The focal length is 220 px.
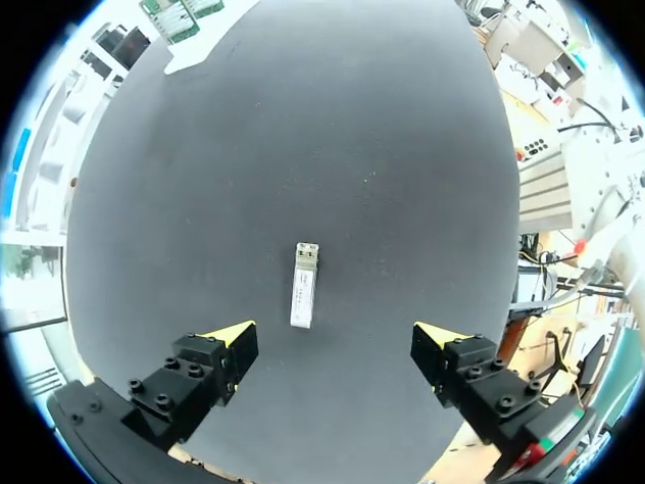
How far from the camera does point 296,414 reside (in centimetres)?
13.2

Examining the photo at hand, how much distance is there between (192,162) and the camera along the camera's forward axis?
0.514ft

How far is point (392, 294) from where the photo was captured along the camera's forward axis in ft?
0.449

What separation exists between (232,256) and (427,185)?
0.152 metres

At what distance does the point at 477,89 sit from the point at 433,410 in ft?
1.078

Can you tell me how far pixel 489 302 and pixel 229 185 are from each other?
228 millimetres

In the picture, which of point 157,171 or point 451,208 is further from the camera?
point 157,171

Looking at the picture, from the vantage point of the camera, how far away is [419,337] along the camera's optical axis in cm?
9.2

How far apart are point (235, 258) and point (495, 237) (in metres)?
0.205

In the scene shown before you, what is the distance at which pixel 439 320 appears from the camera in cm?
13.2

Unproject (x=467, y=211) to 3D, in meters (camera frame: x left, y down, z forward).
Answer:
(-0.112, -0.024, 0.137)

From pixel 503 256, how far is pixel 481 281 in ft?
0.109

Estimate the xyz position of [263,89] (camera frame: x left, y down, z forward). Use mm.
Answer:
(57, -142, 158)

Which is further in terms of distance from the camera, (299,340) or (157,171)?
(157,171)

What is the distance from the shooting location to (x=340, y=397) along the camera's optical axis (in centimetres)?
13.1

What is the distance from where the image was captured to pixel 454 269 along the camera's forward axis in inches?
5.31

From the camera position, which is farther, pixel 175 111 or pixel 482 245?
pixel 175 111

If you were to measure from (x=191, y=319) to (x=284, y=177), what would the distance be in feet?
0.445

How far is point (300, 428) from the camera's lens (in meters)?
0.130

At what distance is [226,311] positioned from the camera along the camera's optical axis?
14.3cm

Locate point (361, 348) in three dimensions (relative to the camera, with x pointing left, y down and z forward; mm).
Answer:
(-27, 74, 135)
